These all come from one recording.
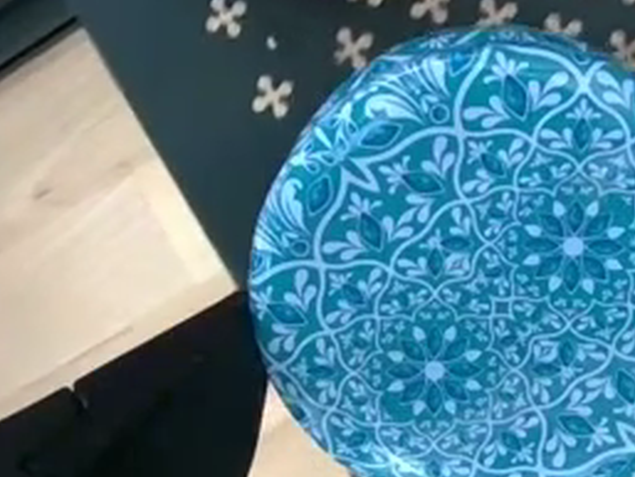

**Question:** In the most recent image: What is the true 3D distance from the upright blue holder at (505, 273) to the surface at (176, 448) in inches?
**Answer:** 1.7 in.

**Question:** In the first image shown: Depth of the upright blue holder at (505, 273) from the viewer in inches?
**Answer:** 3.7 in.

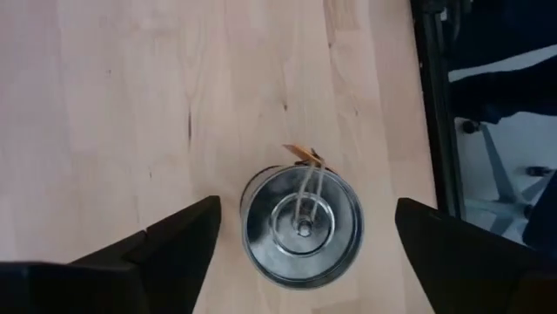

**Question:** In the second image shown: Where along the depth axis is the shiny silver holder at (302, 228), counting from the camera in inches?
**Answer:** 6.9 in.

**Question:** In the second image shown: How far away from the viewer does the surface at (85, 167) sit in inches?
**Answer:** 9.3 in.

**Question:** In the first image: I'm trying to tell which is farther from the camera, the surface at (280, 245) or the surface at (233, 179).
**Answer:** The surface at (233, 179).

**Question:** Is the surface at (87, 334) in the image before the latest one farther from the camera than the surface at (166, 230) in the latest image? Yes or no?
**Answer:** Yes.

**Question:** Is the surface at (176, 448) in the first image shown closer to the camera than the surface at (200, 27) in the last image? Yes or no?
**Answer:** Yes.

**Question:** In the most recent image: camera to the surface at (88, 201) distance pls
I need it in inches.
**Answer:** 9.2 in.

